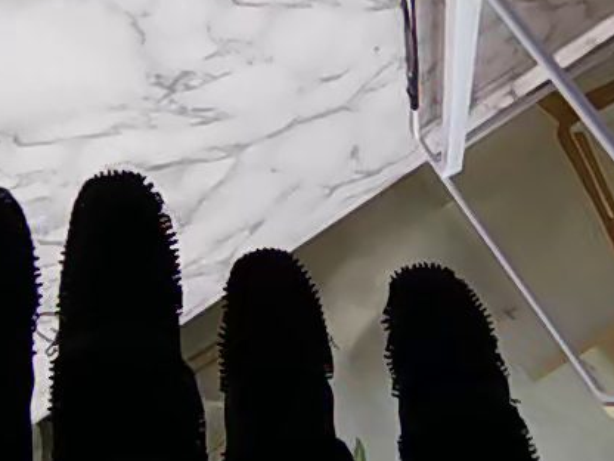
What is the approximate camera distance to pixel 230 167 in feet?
1.177

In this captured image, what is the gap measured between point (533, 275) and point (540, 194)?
0.081 m

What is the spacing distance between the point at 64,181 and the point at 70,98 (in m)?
0.050

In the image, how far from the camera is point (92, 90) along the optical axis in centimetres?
24.1

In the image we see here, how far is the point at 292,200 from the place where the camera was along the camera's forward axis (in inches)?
17.72

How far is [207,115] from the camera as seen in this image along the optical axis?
0.300 m

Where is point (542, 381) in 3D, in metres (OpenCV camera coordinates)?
(0.203, 0.127, 0.711)

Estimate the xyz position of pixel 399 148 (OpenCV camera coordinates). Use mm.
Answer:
(55, -49, 476)

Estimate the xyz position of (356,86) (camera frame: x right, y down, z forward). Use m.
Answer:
(0.022, -0.065, 0.355)

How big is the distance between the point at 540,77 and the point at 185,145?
0.293 metres

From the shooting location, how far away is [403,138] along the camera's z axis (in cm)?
46.6

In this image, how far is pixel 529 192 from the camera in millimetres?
779

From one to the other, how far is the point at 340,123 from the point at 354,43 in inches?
2.84

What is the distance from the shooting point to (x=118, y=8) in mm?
212

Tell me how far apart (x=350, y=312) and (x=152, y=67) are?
531 millimetres

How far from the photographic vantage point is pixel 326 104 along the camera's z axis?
0.353 m

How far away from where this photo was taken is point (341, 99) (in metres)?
0.360
